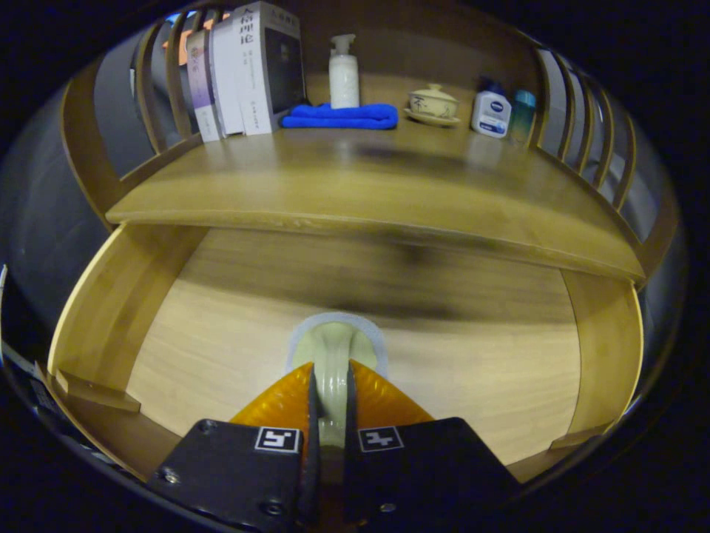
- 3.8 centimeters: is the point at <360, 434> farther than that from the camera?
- yes
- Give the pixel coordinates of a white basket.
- I can't tell, because I don't see any white basket.
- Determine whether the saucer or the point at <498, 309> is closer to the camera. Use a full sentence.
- Of the saucer and the point at <498, 309>, the lower depth value goes to the point at <498, 309>.
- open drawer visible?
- yes
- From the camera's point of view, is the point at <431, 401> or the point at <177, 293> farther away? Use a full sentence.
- As for the point at <177, 293> and the point at <431, 401>, the farther away is the point at <177, 293>.
